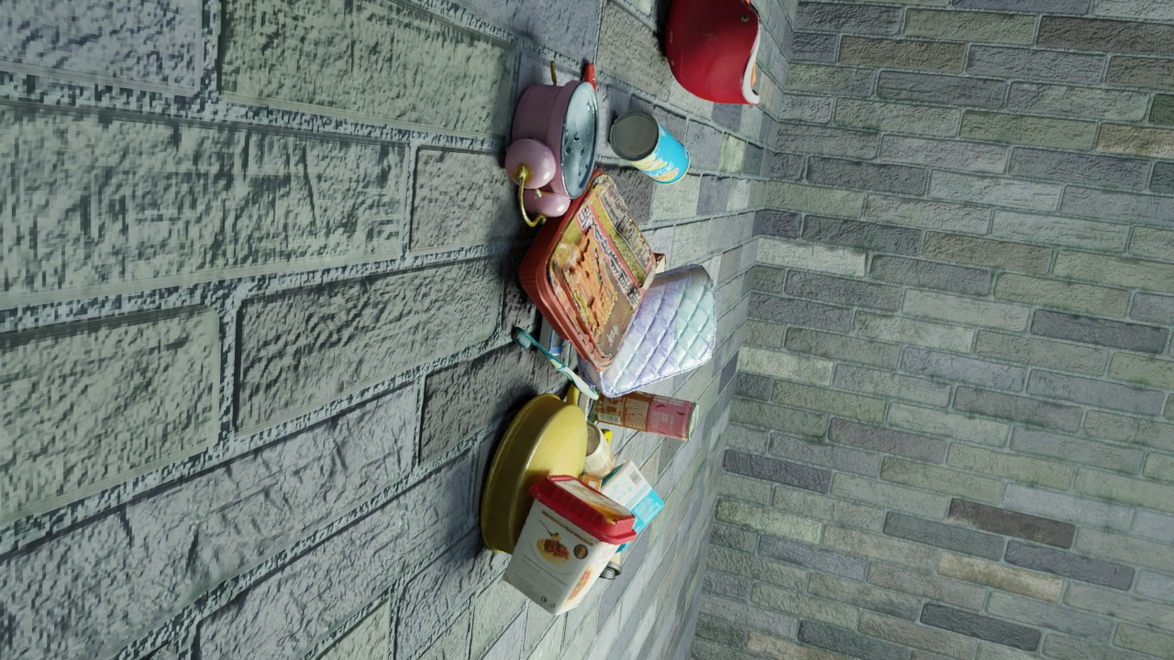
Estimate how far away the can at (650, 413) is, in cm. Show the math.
Edges: (594, 402), (695, 423)
Physical span across the view ≈ 15.2 cm
Apparent span = √((695 - 594)² + (423 - 402)²) = 103 px
Focal length ≈ 840 px
Distance from the camera = focal length × physical span / apparent span = 840 × 15.2 / 103 = 124.0 cm
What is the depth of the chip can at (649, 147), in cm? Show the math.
Edges: (613, 121), (687, 171)
Physical span across the view ≈ 12.8 cm
Apparent span = √((687 - 613)² + (171 - 121)²) = 89 px
Distance from the camera = focal length × physical span / apparent span = 840 × 12.8 / 89 = 120.8 cm
